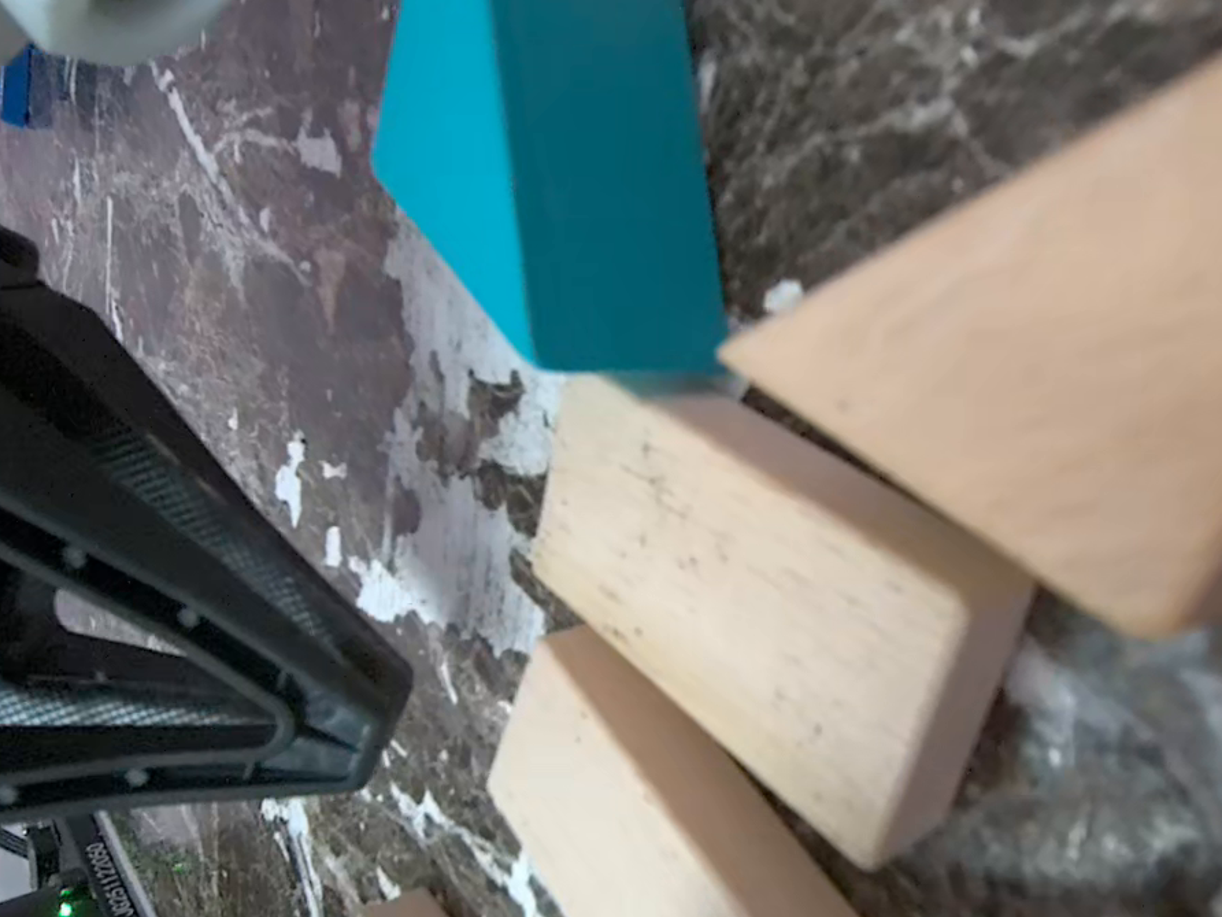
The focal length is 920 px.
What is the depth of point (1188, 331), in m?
0.051
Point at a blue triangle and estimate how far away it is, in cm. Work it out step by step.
Pixel: (541, 124)
Edges: (382, 95), (690, 57)
Apparent size = sqrt((690 - 382)^2 + (95 - 57)^2) = 310 px
Real size: about 3.5 cm
Depth = focal length * real size / apparent size = 920 * 3.5 / 310 = 10.4 cm
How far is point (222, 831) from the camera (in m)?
0.280
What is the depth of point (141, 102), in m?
0.259
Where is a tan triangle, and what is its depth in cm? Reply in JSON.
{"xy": [1125, 358], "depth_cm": 5.3}
